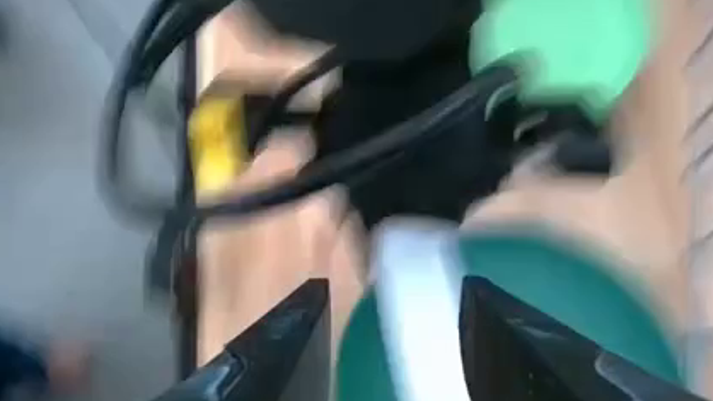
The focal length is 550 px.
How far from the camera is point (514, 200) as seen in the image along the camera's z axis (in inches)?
18.50

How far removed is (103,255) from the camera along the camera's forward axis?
50.36 inches

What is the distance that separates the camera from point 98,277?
4.148 ft

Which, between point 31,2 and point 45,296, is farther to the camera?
point 31,2

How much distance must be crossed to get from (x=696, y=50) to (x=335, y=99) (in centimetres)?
41.5

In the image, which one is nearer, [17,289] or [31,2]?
[17,289]

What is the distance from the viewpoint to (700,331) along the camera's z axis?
42.0 cm

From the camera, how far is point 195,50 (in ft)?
1.85

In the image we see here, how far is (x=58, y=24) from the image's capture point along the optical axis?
59.34 inches

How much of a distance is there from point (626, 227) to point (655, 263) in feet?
0.12

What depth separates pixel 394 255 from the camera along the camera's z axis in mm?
255

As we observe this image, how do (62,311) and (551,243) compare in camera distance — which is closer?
(551,243)

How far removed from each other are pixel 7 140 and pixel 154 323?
653mm

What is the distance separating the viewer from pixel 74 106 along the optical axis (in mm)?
1418

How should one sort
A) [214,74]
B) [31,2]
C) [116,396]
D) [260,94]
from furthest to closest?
[31,2]
[116,396]
[214,74]
[260,94]

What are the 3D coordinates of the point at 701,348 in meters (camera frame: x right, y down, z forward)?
(0.260, 0.112, 0.417)

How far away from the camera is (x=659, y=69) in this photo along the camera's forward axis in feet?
1.60

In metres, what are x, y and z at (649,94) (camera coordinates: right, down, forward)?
(0.254, -0.092, 0.483)

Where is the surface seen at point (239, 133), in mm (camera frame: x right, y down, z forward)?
(-51, -29, 239)

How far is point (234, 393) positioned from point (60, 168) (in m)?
1.50

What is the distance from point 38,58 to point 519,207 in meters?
1.48

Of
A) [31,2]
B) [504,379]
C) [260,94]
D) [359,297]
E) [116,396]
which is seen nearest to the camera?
[504,379]
